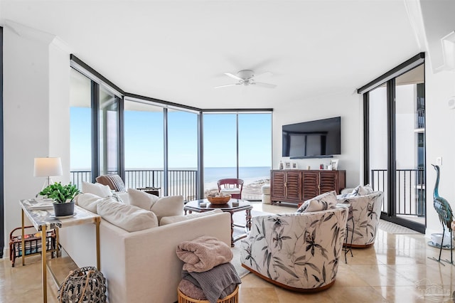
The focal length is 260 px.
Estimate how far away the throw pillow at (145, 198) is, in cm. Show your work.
Edge pixels: (127, 190), (157, 200)
Actual span: about 27.0 cm
Span in pixels = sqrt((157 - 127)^2 + (200 - 190)^2) = 32 px
Distance from the camera = focal length * actual span / span in pixels = 260 * 27.0 / 32 = 219.4 cm
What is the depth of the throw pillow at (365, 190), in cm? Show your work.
Edge pixels: (358, 191), (373, 191)
Actual span: about 20.0 cm
Span in pixels = 373 - 358 = 15 px
Distance from the camera = focal length * actual span / span in pixels = 260 * 20.0 / 15 = 346.7 cm
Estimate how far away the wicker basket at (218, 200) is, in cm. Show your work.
Edge pixels: (207, 199), (230, 198)
Actual span: about 35.2 cm
Span in pixels = sqrt((230 - 207)^2 + (199 - 198)^2) = 23 px
Distance from the camera = focal length * actual span / span in pixels = 260 * 35.2 / 23 = 397.9 cm
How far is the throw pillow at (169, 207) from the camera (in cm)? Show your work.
Edge pixels: (151, 211), (183, 199)
Actual span: about 29.5 cm
Span in pixels = sqrt((183 - 151)^2 + (211 - 199)^2) = 34 px
Distance from the camera = focal length * actual span / span in pixels = 260 * 29.5 / 34 = 225.6 cm
